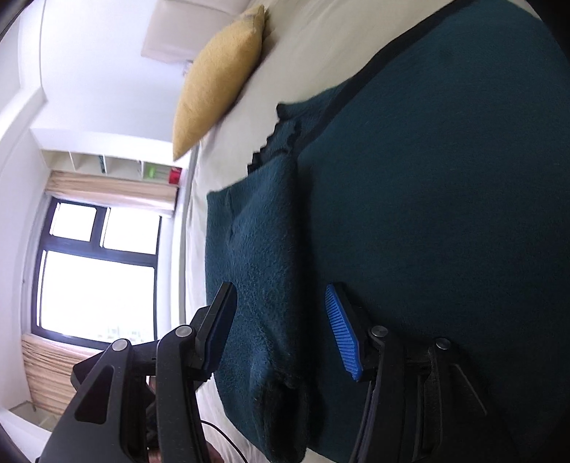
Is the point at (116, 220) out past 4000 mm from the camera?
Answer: No.
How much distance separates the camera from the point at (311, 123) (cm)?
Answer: About 17.7 cm.
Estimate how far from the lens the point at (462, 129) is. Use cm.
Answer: About 7.4 cm.
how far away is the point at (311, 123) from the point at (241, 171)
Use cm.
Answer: About 17.2 cm.
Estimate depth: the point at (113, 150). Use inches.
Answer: About 70.2 in.
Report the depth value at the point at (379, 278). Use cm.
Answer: About 10.9 cm.
